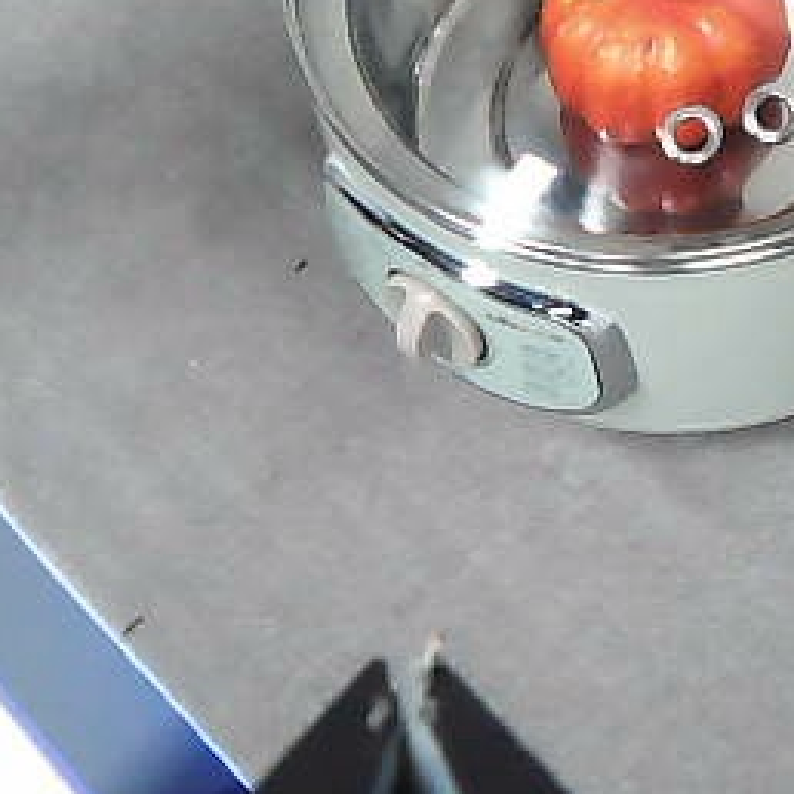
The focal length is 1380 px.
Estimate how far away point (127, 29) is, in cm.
62.6
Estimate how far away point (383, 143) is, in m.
0.421
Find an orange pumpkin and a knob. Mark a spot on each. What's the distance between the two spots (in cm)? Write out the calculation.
Orange pumpkin: pixel (660, 29), depth ≈ 43.5 cm
Knob: pixel (432, 330), depth ≈ 43.7 cm
Offset across the image ≈ 11.8 cm
Depth offset = 43.7 − 43.5 = 0.2 cm
Straight-line distance = √(offset across the image² + depth offset²) = √(11.8² + 0.2²) = 11.8 cm
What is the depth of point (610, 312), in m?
0.400
